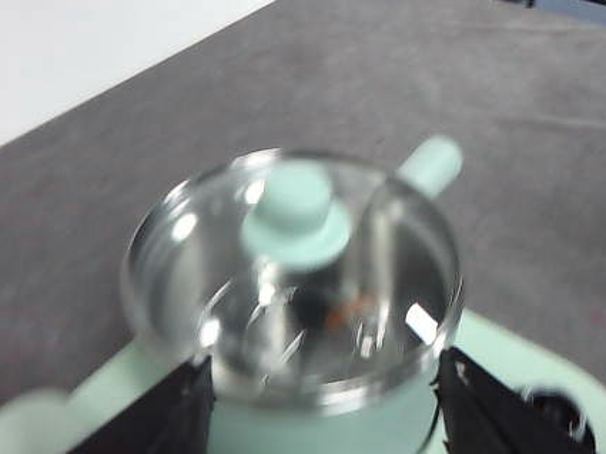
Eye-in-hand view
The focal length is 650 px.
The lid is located 6 inches from the end effector's fingertips.
